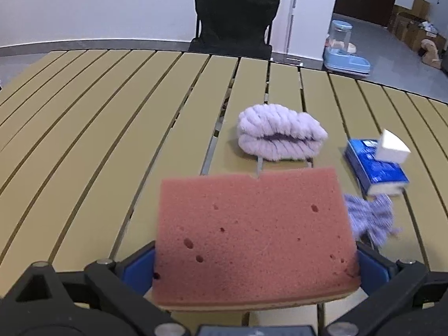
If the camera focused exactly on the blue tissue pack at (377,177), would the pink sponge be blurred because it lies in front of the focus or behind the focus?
in front of the focus
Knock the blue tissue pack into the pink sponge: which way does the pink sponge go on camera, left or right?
left
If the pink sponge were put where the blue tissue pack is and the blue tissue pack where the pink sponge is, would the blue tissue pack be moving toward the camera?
yes
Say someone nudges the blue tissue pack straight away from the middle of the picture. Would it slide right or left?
right
